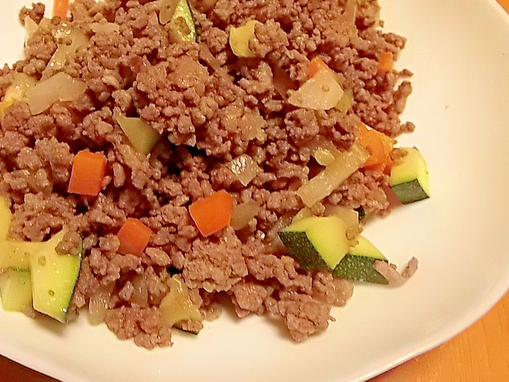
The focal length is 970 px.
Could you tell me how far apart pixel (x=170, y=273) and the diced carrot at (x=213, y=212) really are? 2.6 cm
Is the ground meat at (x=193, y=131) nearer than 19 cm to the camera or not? No
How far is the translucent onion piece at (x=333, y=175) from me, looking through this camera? 33.7 cm
